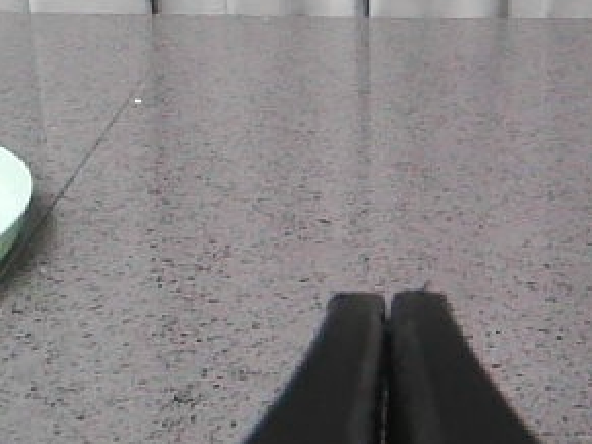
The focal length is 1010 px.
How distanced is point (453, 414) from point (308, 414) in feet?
0.041

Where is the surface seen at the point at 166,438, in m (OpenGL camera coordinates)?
(-0.037, -0.063, -0.313)

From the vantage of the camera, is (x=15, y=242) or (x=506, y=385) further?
(x=15, y=242)

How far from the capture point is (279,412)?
9.0cm

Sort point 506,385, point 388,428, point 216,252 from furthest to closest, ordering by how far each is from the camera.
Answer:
point 216,252
point 506,385
point 388,428

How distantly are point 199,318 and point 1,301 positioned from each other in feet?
0.253

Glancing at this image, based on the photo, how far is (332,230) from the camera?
1.421 feet

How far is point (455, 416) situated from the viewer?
0.289ft

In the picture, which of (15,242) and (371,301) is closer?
(371,301)

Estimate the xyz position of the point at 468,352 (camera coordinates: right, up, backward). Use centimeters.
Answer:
(1.7, -1.3, -10.0)

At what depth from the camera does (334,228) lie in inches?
17.13

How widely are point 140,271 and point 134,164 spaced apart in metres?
0.116

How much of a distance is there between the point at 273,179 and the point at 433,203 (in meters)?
0.080

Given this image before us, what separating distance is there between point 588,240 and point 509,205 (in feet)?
0.147

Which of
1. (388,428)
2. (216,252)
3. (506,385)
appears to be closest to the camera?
(388,428)

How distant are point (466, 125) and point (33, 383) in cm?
28.5

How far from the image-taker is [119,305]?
1.268 ft

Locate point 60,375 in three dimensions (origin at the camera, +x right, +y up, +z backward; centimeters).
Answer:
(-7.6, -4.9, -34.7)

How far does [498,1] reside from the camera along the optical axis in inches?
29.86

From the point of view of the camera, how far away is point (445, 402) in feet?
0.297

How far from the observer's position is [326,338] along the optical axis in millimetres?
103

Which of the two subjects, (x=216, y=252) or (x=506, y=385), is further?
(x=216, y=252)

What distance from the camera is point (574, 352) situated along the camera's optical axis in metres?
0.341
